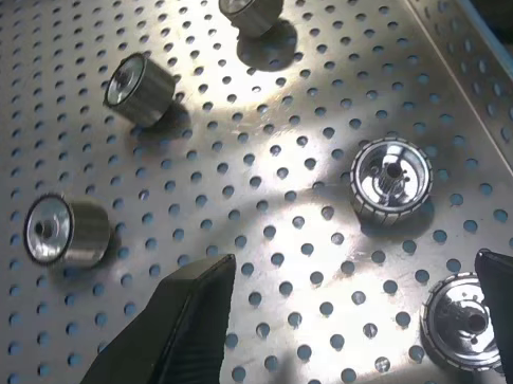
1. Quick one: is the metal roller at pixel 68,233 under 2 centimeters wide? Return JSON.
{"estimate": false}
2. From the camera, how far is the metal roller at pixel 68,233? [centimeters] Return JSON.
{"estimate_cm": 19.0}
